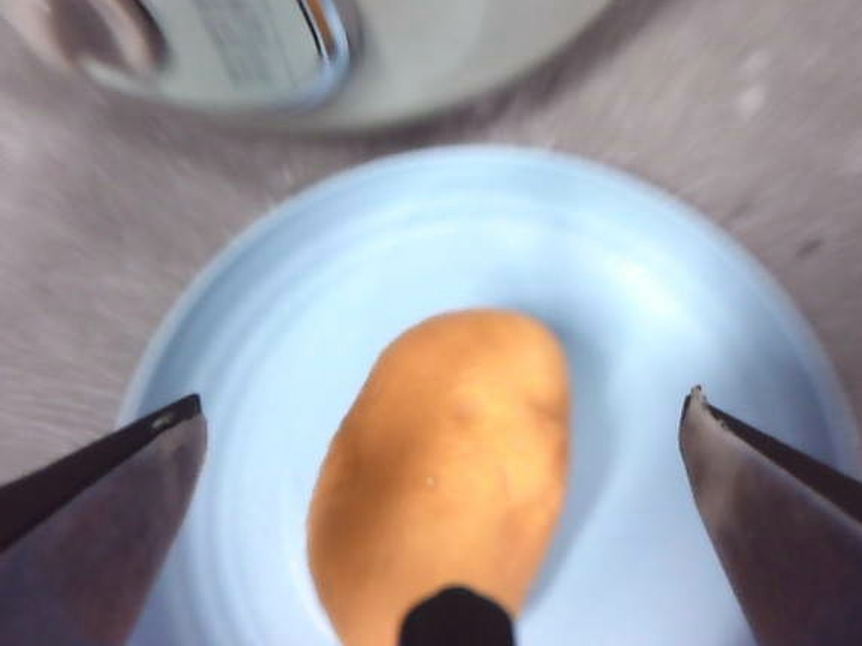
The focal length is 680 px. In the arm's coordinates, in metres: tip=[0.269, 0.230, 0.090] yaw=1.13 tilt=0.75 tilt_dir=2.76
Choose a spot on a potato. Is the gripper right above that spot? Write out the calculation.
Potato: pixel (449, 466)
Where the gripper would land: (449, 431)
Gap right in the image ~ -0.001 m
Gap up in the image ~ -0.007 m
Image right, in the arm's axes = (cos(yaw), sin(yaw)) = (cos(1.13), sin(1.13)) = (0.427, 0.904)
Image up, in the arm's axes = (-sin(yaw), cos(yaw)) = (-0.904, 0.427)
Move = gap right * image right + gap up * image up = -0.001 * (0.427, 0.904) + (-0.007) * (-0.904, 0.427) = (0.006, -0.004) m
Target = tip + move = (0.269, 0.230) + (0.006, -0.004) = (0.275, 0.226) m
Length of the move = sqrt(0.006**2 + (-0.004)**2) = 0.007 m
Lined up (within 0.02 m)? 0.007 < 0.02, so yes
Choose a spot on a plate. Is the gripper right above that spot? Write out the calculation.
Plate: pixel (660, 301)
Where the gripper would land: (449, 431)
Gap right in the image ~ 0.063 m
Gap up in the image ~ 0.049 m
Image right, in the arm's axes = (cos(yaw), sin(yaw)) = (cos(1.13), sin(1.13)) = (0.427, 0.904)
Image up, in the arm's axes = (-sin(yaw), cos(yaw)) = (-0.904, 0.427)
Move = gap right * image right + gap up * image up = 0.063 * (0.427, 0.904) + 0.049 * (-0.904, 0.427) = (-0.017, 0.078) m
Target = tip + move = (0.269, 0.230) + (-0.017, 0.078) = (0.252, 0.308) m
Length of the move = sqrt((-0.017)**2 + 0.078**2) = 0.080 m
Lined up (within 0.02 m)? 0.080 >= 0.02, so no
